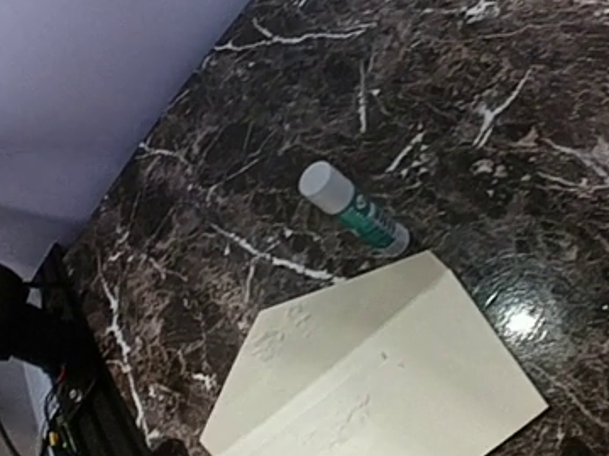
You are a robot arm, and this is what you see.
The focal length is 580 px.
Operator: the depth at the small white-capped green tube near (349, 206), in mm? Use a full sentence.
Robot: The distance between the lens and the small white-capped green tube near (349, 206) is 341 mm.
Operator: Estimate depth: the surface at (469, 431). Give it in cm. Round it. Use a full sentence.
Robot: The surface at (469, 431) has a depth from the camera of 29 cm.
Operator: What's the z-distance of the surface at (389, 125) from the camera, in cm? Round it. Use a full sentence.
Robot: In this image, the depth of the surface at (389, 125) is roughly 45 cm.
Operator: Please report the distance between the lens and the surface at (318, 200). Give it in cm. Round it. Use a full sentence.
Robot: Along the camera's viewing axis, the surface at (318, 200) is 33 cm out.
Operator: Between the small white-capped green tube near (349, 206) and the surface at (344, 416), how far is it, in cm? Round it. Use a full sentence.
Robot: In the real scene, the surface at (344, 416) and the small white-capped green tube near (349, 206) are separated by 13 cm, point to point.
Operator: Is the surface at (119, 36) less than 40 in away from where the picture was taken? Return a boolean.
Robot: True
